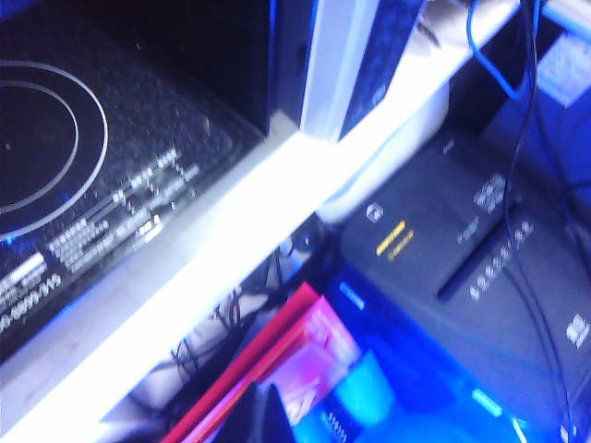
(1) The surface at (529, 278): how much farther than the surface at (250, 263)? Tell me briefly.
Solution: Looks like 24.5 cm.
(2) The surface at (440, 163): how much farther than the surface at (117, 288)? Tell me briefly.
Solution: Looks like 37.6 cm.
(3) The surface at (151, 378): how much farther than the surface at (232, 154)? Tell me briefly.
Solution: Looks like 36.2 cm.
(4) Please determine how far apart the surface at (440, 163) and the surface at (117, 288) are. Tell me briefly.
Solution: Estimated: 54.5 cm.
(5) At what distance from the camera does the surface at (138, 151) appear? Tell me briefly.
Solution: 31.9 cm.
